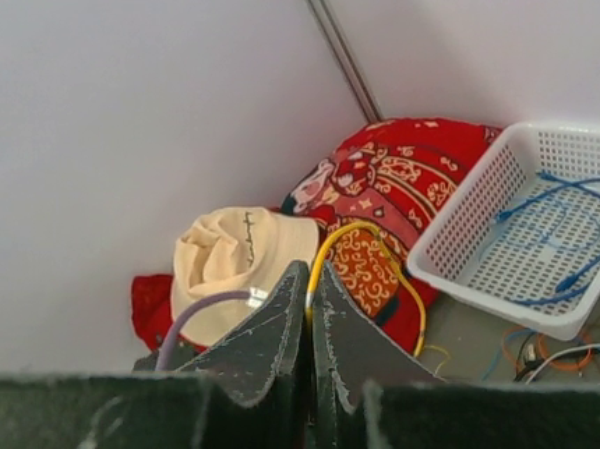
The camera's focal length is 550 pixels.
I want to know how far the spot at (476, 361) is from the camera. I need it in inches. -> 29.8 inches
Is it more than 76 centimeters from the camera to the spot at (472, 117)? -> yes
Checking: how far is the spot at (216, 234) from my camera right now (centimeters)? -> 82.1 centimeters
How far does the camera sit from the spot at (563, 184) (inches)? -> 34.8 inches
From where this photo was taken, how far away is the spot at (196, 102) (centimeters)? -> 91.5 centimeters
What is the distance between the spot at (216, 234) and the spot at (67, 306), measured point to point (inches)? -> 10.4 inches
